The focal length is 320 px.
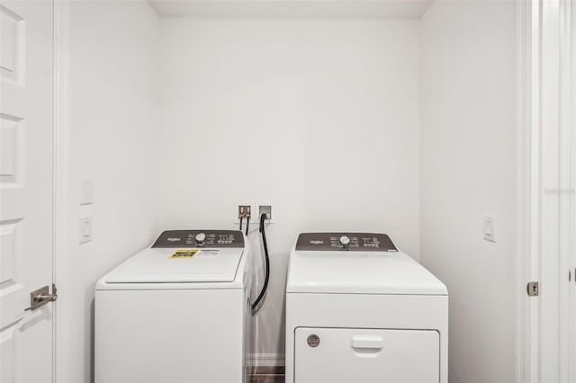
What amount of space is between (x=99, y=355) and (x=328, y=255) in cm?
113

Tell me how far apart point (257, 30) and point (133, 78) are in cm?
87

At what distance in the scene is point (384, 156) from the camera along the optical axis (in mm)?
2145

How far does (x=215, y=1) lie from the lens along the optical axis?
1956mm

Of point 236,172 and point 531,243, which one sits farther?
point 236,172

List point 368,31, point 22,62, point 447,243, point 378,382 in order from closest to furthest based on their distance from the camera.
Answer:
point 22,62
point 378,382
point 447,243
point 368,31

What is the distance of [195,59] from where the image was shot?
2.13 metres

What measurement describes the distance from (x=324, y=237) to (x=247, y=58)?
4.17ft

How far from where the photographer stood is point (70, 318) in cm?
127

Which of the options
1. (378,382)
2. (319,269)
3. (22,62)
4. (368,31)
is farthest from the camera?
(368,31)

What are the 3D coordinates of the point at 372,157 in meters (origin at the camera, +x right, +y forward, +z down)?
(0.56, 2.14, -0.22)

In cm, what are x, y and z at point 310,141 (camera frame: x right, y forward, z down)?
(15, 214, -33)

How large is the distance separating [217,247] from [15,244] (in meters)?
0.94

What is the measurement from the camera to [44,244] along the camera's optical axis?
1.16m

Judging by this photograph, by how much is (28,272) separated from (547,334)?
1865 mm

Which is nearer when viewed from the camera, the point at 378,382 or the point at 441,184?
the point at 378,382

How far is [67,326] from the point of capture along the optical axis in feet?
4.11

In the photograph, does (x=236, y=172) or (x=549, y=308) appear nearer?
(x=549, y=308)

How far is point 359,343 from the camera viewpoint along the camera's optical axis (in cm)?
129

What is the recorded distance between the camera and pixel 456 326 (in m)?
1.76

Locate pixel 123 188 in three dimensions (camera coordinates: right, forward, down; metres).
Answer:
(-0.85, 1.67, -0.02)

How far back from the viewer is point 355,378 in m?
1.29

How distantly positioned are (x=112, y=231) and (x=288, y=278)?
884 millimetres
